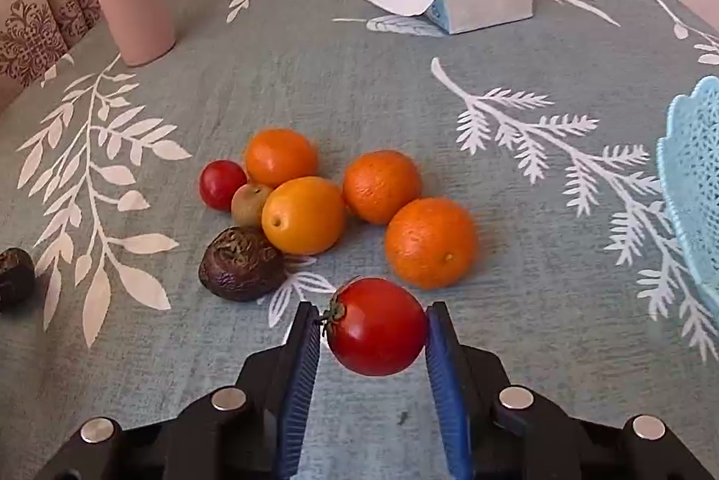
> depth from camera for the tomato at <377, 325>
11.1 cm.
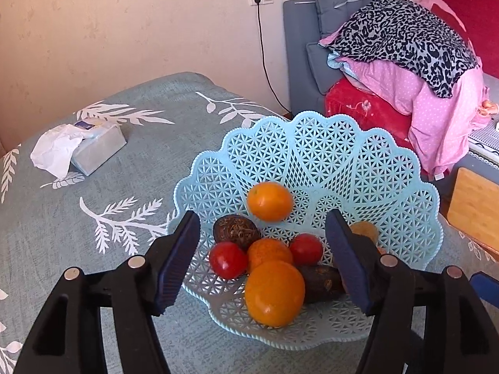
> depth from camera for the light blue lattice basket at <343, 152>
23.9 cm.
